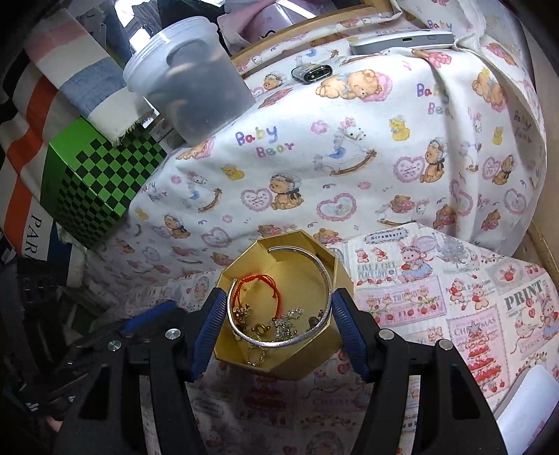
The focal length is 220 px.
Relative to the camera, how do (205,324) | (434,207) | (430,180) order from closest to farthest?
(205,324) → (430,180) → (434,207)

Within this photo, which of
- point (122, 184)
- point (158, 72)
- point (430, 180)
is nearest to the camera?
point (158, 72)

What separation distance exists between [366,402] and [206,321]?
115mm

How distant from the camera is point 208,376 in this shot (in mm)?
172

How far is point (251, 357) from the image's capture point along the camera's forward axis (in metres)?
0.17

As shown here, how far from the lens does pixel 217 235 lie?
22.5 centimetres

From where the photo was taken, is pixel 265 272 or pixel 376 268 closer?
pixel 376 268

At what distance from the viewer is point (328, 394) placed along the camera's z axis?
0.12 metres

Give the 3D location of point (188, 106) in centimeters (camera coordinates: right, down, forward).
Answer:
(-7.3, -10.4, 13.8)

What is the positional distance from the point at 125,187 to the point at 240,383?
241mm

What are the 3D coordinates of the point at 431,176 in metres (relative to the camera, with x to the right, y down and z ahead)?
(0.124, -0.049, 0.139)

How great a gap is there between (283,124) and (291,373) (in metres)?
0.17

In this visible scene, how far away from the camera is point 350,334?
0.273 ft

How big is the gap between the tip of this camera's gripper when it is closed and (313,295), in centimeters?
6.0

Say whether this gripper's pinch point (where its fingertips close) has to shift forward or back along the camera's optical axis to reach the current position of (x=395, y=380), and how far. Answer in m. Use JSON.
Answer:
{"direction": "back", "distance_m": 0.080}

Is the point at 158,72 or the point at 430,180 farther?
the point at 430,180

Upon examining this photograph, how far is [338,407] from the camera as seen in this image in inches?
4.24

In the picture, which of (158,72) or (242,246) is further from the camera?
(242,246)

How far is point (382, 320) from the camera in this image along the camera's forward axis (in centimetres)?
13.8

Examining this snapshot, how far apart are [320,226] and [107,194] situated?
233mm

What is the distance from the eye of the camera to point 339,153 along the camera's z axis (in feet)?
0.45

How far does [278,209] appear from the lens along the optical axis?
0.632 ft

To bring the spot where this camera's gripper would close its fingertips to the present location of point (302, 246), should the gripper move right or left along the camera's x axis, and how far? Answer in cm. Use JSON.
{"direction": "right", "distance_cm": 2.1}

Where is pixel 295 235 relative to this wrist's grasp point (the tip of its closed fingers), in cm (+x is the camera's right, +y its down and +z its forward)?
(1.3, -3.7, 6.3)

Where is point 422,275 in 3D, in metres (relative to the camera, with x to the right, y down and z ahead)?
(0.117, 0.033, 0.146)

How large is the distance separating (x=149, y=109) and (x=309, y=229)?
241 millimetres

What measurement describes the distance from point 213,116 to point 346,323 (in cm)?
17.1
